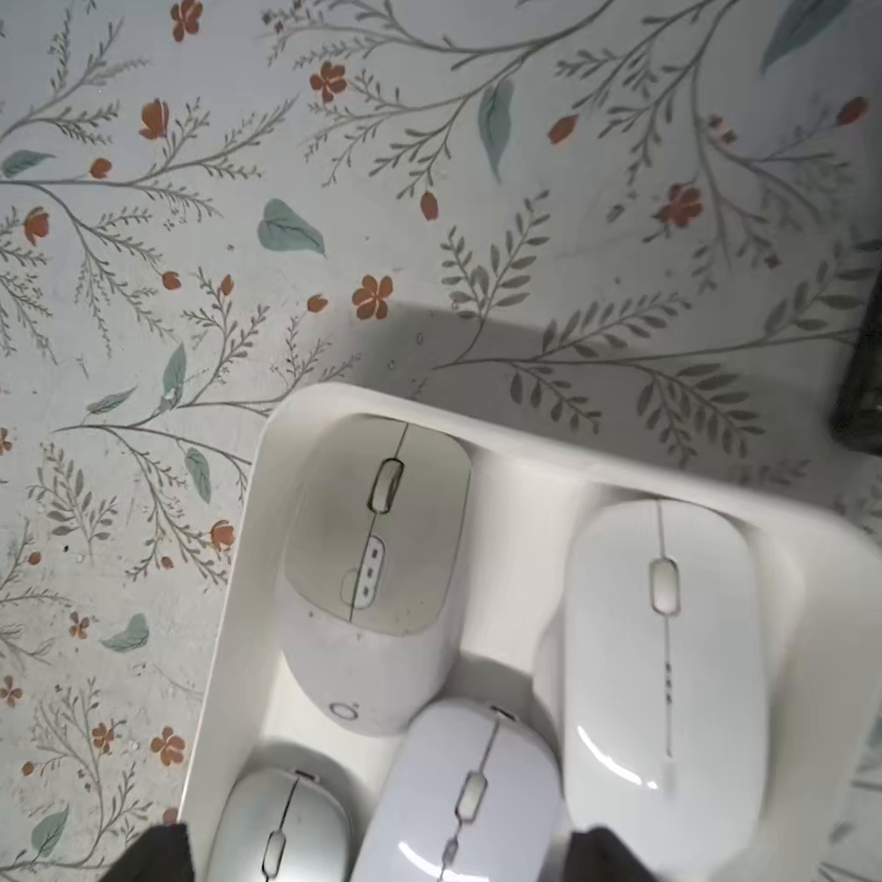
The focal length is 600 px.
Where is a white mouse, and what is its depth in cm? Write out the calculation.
Pixel: (665, 681)
Endpoints: (564, 688), (766, 691)
Size in the image = √((766 − 564)² + (691 − 688)²) = 202 px
Real size ≈ 5.7 cm
Distance = focal length × real size ÷ size in the image = 600 × 5.7 ÷ 202 = 16.9 cm
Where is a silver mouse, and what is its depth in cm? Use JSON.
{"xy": [281, 844], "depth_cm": 23.1}
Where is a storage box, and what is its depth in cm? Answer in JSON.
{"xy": [824, 652], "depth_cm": 16.6}
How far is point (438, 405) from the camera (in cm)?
22.1
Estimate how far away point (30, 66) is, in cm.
27.0
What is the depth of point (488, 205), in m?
0.213
